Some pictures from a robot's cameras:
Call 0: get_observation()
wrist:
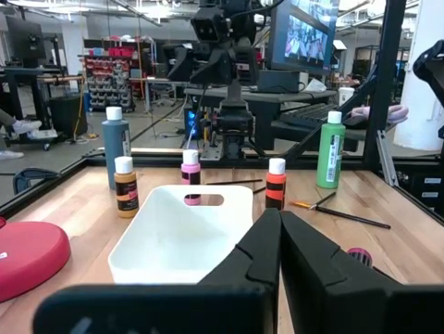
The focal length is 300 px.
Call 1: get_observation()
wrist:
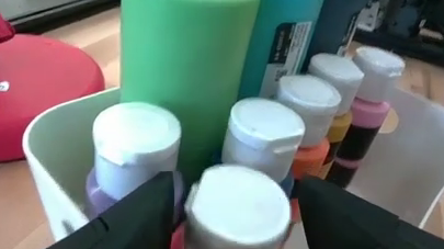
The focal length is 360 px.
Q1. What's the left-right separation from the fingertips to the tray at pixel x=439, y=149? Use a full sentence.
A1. To line the gripper up with the tray at pixel x=439, y=149, it needs to move 0.125 meters right.

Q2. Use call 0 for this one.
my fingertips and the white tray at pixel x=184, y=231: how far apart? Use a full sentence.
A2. The white tray at pixel x=184, y=231 is located 0.333 meters from the end effector's fingertips.

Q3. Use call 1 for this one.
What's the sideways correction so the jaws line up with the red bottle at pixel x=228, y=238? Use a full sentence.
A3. Measured sideways from the fingers, the position of the red bottle at pixel x=228, y=238 is 0.005 meters left.

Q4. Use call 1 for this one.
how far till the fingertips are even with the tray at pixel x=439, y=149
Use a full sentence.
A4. Counting only the direction the gripper points, the tray at pixel x=439, y=149 is ahead of the jaw tips by 0.090 meters.

